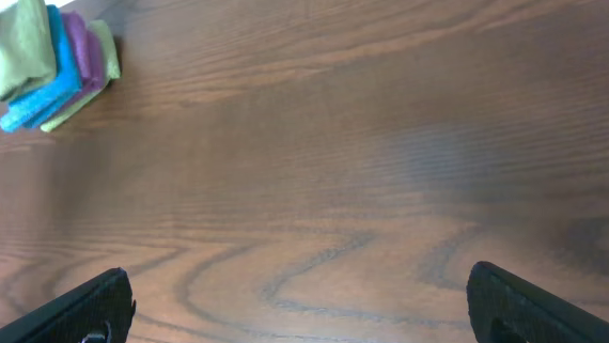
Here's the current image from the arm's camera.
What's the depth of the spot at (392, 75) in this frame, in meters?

0.335m

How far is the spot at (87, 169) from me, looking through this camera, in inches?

18.4in

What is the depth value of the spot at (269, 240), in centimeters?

32.3cm

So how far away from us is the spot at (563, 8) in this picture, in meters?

0.296m

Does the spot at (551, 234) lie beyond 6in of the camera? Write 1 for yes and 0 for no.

1

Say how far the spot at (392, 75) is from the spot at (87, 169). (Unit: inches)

16.4in

